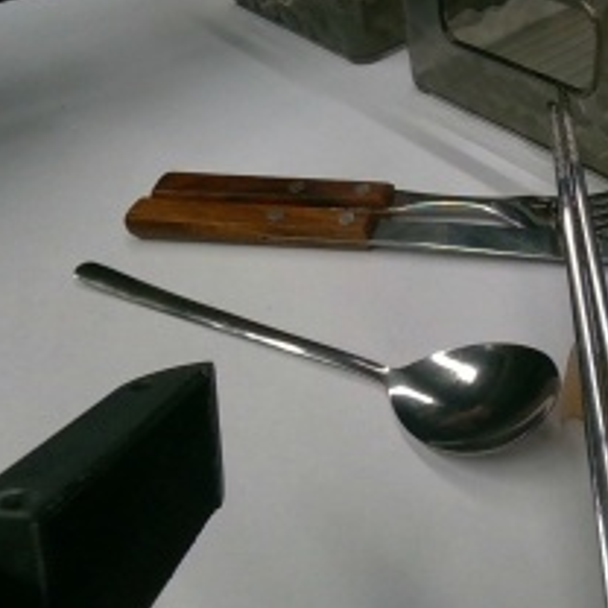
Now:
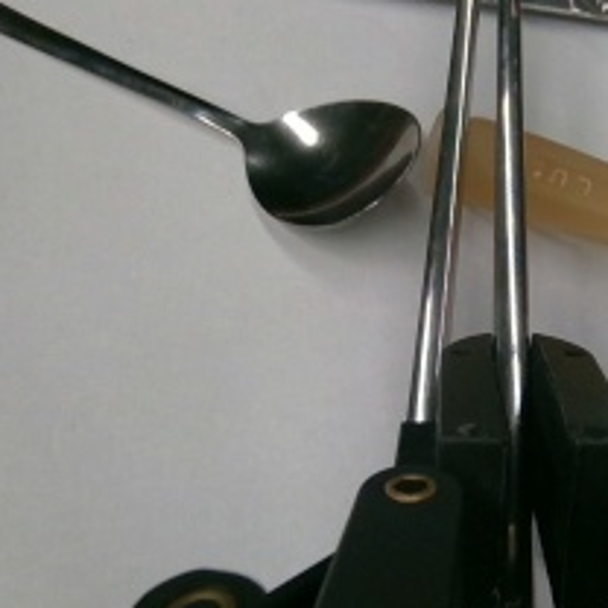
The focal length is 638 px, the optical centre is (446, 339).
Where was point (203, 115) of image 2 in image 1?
[347, 365]
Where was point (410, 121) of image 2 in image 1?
[542, 357]
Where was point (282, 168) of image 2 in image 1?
[440, 405]
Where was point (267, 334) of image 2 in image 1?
[442, 554]
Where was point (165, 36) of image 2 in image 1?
[300, 303]
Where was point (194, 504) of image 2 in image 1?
out of view
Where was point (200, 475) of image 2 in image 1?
out of view
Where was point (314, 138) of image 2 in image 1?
[468, 379]
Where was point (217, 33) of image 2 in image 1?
[344, 298]
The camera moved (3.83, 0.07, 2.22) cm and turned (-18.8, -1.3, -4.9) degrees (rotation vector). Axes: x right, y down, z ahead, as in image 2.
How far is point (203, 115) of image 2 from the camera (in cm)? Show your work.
Same point in image 1: (347, 365)
Lens distortion: small
Corrected for the turn = (347, 365) rotated by (18.8, 1.3, 4.9) degrees = (365, 142)
Disparity in x = 365 − 203 = 162 px
Pixels from centre = 365 − 446 = -81 px
Depth = (focal length × move right − pixels from centre × move ahead) ÷ disparity = (638 × 3.83 − (-81) × 2.22) ÷ 162 = (2443.54 − (-179.82)) ÷ 162 = 2623.36 ÷ 162 = 16.2 cm
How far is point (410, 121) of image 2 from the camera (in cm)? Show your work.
Same point in image 1: (542, 357)
Lens distortion: small
Corrected for the turn = (542, 357) rotated by (18.8, 1.3, 4.9) degrees = (569, 151)
Disparity in x = 569 − 410 = 159 px
Pixels from centre = 569 − 446 = 123 px
Depth = (focal length × move right − pixels from centre × move ahead) ÷ disparity = (638 × 3.83 − 123 × 2.22) ÷ 159 = (2443.54 − 273.06) ÷ 159 = 2170.48 ÷ 159 = 13.7 cm
